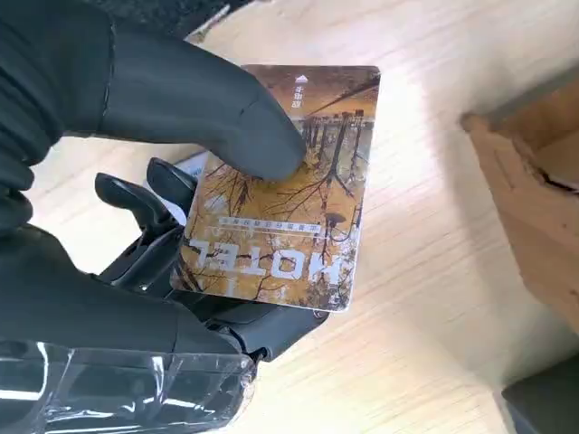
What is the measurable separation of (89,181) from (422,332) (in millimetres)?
274

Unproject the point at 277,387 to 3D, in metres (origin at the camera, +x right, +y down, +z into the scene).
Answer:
(-0.010, 0.143, 0.326)

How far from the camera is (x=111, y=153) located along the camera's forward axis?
9.10 inches

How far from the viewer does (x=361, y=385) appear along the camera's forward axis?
340mm

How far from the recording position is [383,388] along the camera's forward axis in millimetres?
345

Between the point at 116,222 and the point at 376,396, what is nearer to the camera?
the point at 116,222

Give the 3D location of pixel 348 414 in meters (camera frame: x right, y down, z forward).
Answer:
(0.054, 0.180, 0.352)

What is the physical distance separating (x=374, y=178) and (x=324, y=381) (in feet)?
0.596

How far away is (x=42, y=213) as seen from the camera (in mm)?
241

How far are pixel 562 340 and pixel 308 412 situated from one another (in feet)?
0.792

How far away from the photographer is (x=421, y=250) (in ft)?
0.958

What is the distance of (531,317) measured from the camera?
33.2 cm

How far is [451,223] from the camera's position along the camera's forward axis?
28.4 centimetres

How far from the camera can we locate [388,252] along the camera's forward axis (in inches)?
11.42

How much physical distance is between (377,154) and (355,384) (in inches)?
8.09

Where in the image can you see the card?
(286, 212)
